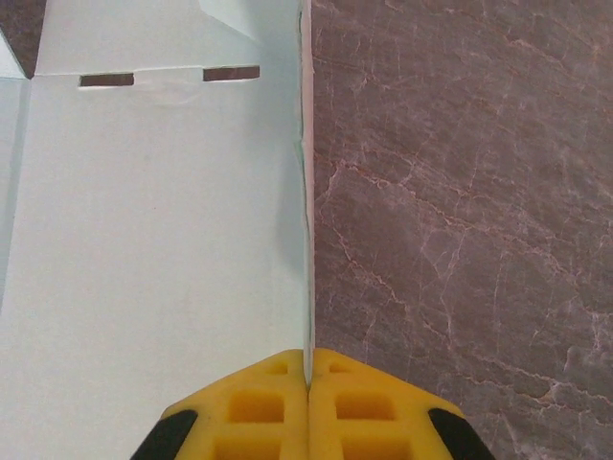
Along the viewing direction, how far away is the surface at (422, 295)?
170mm.
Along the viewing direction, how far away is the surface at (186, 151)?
137mm.
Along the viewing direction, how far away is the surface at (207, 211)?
132mm.
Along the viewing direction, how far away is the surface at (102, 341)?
118mm.
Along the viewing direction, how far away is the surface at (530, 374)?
166mm.
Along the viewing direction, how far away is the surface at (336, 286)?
164mm.
